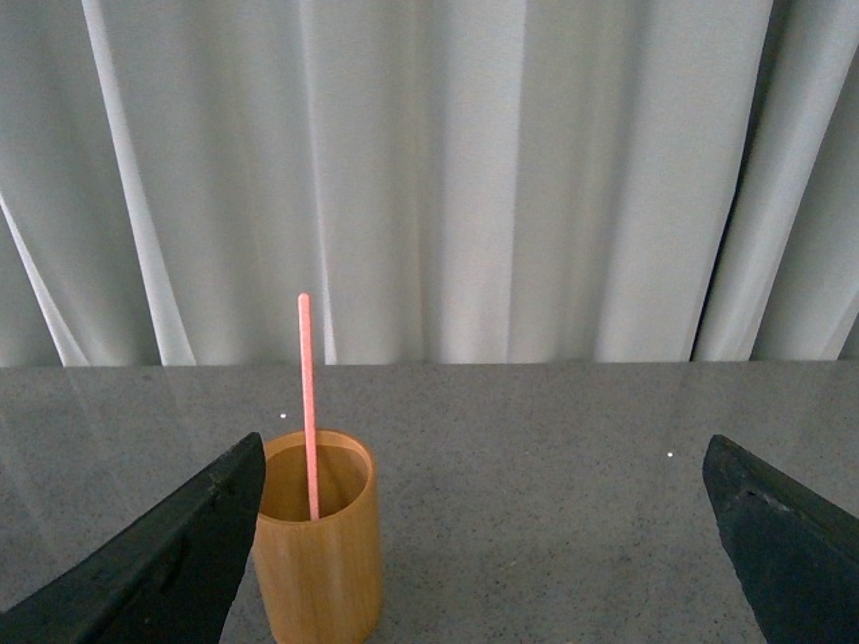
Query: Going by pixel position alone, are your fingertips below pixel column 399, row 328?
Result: yes
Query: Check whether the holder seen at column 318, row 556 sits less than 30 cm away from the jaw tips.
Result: yes
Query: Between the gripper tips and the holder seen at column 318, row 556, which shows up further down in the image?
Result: the holder seen at column 318, row 556
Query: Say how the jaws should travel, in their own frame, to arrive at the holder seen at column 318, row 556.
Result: left: 7.0 cm, then down: 18.6 cm, then forward: 11.6 cm
